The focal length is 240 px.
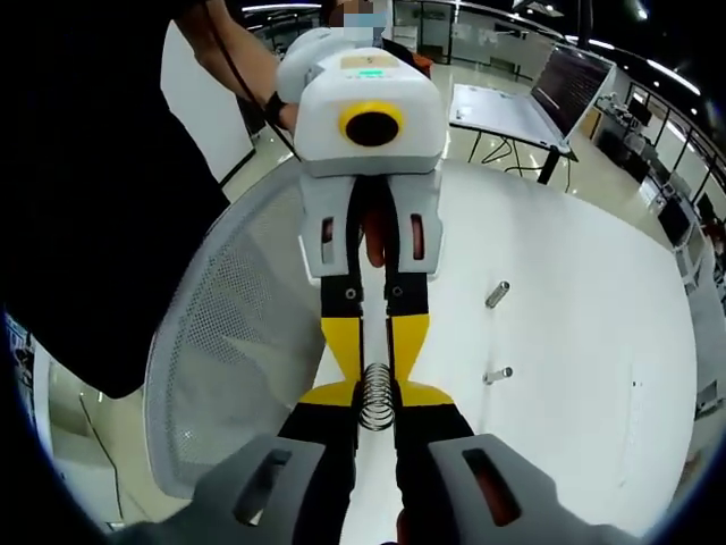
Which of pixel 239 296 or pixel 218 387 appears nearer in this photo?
pixel 218 387

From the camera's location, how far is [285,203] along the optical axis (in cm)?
28.0

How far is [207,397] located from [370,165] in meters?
0.27

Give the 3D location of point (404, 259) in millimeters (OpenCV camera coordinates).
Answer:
(17, -10, 127)

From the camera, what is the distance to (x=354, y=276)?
12.9 cm

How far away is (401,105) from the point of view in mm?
76

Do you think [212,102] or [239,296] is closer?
[239,296]

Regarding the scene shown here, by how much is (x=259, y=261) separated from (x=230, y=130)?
7.373 feet

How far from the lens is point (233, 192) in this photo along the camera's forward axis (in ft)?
5.64

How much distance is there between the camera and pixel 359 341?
0.12 m

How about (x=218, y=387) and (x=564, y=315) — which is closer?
(x=218, y=387)

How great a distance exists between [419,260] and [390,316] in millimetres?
33

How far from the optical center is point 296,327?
12.47 inches

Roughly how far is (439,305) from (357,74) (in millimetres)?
298

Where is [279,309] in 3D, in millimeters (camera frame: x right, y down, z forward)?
(-122, 41, 297)

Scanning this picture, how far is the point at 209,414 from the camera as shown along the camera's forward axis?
0.18 m

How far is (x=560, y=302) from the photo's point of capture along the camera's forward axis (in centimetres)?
31.2
